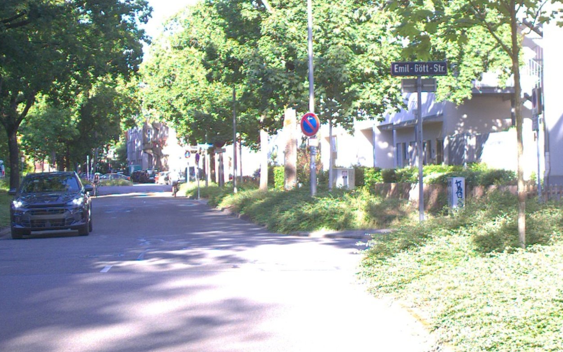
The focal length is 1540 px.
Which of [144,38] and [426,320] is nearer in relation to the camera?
[426,320]

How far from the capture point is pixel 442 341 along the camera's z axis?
13.0 metres

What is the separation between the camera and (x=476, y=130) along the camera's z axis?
60434 mm

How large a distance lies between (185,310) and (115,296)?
1965 millimetres

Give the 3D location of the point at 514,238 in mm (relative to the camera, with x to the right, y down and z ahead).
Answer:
(2601, 693, 17231)

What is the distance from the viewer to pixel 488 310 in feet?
40.0

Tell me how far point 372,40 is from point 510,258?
27.7 meters

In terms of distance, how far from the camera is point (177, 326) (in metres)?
14.7

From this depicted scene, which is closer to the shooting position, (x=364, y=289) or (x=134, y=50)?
(x=364, y=289)

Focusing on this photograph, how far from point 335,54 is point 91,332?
27905mm

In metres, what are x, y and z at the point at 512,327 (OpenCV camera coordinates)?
(1.61, 1.05, 10.82)

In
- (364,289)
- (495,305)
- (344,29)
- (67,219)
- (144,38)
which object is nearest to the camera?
(495,305)

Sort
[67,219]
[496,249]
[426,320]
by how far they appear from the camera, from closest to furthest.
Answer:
[426,320]
[496,249]
[67,219]

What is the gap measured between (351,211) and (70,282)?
16.6m

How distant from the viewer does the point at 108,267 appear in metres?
23.5

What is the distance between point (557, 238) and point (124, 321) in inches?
194

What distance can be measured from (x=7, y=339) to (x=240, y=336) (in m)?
2.09

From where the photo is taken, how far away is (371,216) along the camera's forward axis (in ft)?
119

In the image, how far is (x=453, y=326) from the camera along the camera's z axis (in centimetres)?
1326

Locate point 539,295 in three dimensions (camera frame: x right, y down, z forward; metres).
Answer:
(1.99, 0.91, 11.91)

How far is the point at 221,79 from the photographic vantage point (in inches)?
2872

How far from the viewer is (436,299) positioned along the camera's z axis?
50.8ft

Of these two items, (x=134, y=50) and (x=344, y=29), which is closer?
(x=344, y=29)
